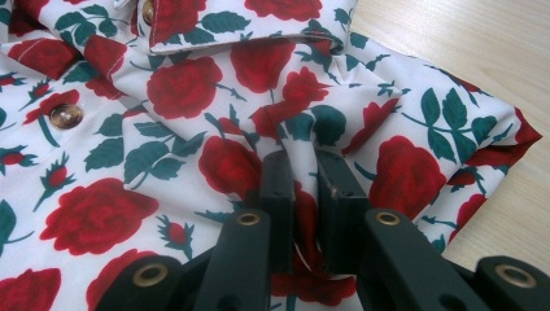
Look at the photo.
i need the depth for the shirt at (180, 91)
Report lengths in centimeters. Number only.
11.2
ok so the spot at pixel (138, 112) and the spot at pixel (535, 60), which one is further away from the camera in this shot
spot at pixel (535, 60)
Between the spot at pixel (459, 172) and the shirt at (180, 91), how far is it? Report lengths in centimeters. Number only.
10.8
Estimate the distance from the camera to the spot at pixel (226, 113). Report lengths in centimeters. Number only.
10.8
